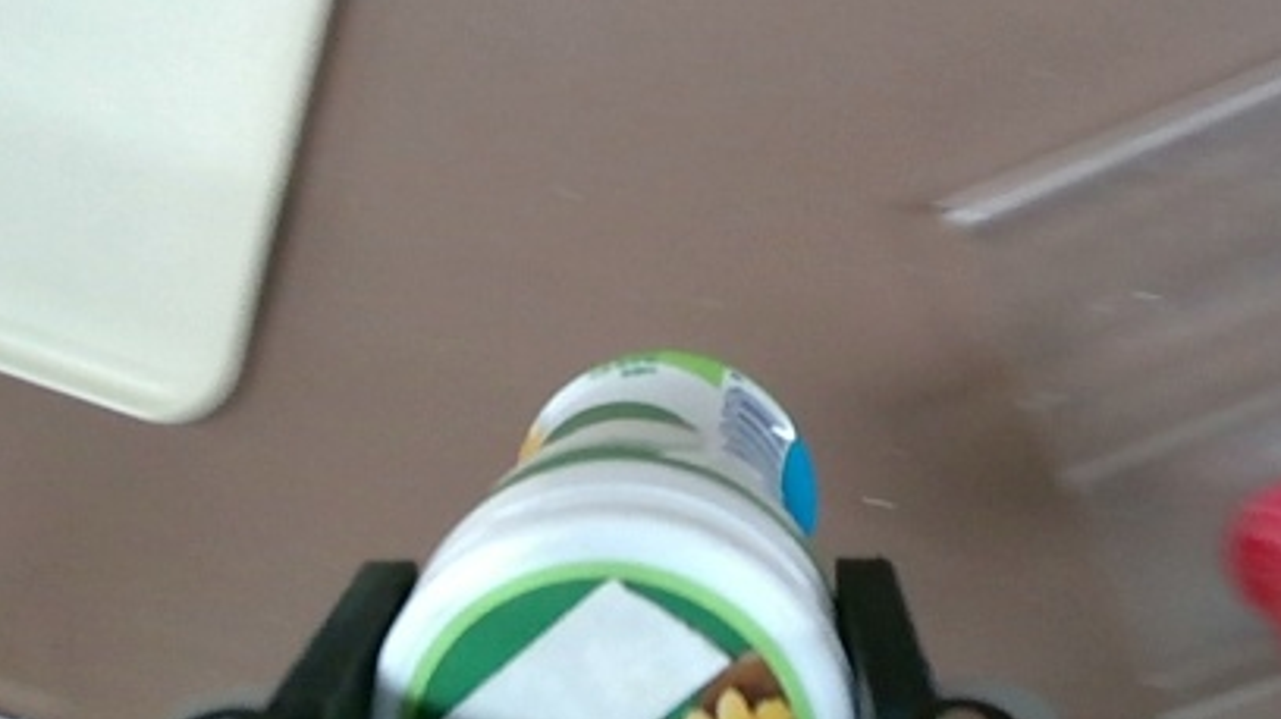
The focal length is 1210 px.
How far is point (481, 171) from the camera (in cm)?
48.1
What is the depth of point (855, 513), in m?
0.492
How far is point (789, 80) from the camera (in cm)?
46.7
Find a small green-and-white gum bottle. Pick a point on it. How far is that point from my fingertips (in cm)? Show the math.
Where the fingertips would meet: pixel (629, 602), depth ≈ 15.5 cm
Small green-and-white gum bottle: pixel (620, 689), depth ≈ 12.7 cm
Forward = object depth - fingertip depth = 12.7 - 15.5 = -2.8 cm
Right of the fingertips ≈ 0.1 cm
Down from the fingertips ≈ 0.0 cm
Straight-line distance = √(forward² + right² + down²) = √((-2.8)² + 0.1² + 0.0²) = 2.8 cm
